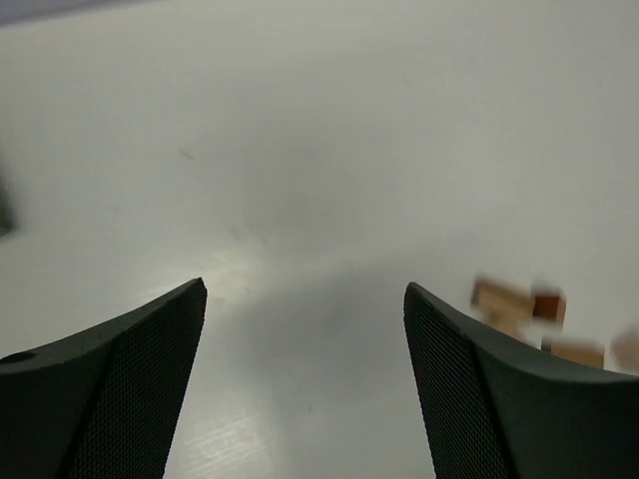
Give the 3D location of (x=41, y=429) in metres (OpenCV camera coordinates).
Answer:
(-0.045, 0.030, 0.063)

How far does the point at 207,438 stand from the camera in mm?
340

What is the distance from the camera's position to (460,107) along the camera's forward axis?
0.414 m

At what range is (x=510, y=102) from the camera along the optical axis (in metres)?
0.423

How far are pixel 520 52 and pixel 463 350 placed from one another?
0.462m

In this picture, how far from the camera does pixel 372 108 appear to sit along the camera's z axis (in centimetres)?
40.0

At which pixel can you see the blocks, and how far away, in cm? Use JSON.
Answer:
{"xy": [519, 310], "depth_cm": 38.5}

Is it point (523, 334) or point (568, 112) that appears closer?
point (523, 334)

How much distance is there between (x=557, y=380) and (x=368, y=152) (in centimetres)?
35.4

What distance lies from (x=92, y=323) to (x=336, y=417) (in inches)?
9.21

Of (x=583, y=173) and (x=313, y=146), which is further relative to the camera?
(x=583, y=173)

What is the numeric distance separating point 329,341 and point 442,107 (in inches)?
10.58

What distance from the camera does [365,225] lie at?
15.09 inches

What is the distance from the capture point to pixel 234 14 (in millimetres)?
393

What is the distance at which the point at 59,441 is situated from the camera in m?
0.067

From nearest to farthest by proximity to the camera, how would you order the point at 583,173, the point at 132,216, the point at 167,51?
the point at 132,216
the point at 167,51
the point at 583,173

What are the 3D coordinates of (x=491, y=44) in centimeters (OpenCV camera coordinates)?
(19.3, -21.9, 42.9)

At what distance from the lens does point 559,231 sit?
0.411 m
